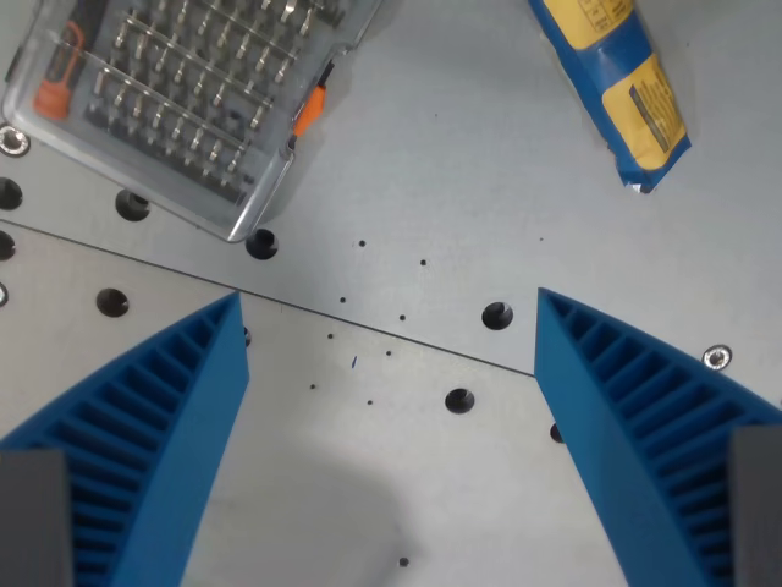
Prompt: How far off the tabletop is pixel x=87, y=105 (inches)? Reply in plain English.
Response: It's 0.7 in up.

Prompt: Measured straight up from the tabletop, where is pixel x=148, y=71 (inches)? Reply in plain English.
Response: It's 0.7 in up.

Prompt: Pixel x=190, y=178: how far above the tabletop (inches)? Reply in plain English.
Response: Its height is 0.7 in.

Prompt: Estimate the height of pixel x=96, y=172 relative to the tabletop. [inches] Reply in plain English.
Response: Its height is 0.6 in.

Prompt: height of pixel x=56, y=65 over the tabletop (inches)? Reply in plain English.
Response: Its height is 0.8 in.

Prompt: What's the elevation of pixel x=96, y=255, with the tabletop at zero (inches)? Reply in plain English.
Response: It's 0.0 in up.

